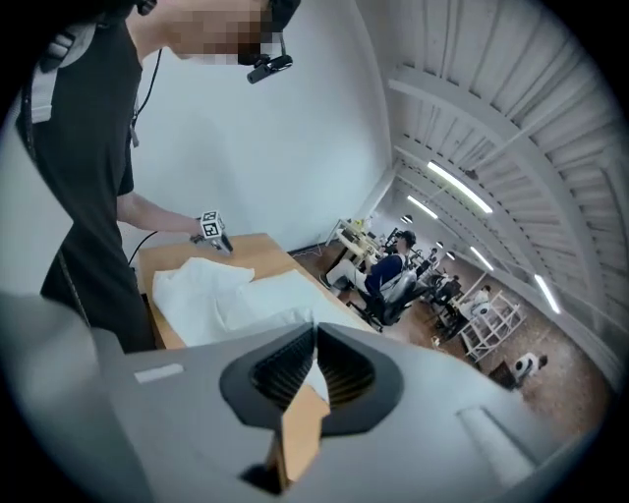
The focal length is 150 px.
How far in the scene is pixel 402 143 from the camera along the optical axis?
2.447 metres

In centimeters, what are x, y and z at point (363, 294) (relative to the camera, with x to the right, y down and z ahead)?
(62.5, 55.5, 182.1)

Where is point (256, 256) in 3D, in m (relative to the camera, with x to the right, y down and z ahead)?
(-0.356, 0.034, 0.866)

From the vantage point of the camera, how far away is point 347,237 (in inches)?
88.65

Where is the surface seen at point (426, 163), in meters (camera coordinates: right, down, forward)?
(2.222, -1.752, 2.291)

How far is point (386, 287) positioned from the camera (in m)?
1.586

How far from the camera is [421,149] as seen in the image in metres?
2.301

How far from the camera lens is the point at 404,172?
12.551 ft

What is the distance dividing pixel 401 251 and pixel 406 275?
1.073 ft

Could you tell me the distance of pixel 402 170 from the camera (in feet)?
12.560

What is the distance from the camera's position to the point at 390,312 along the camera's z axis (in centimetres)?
154.2

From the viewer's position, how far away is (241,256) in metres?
0.797

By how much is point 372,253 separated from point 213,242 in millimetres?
1924

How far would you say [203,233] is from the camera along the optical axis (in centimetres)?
51.4
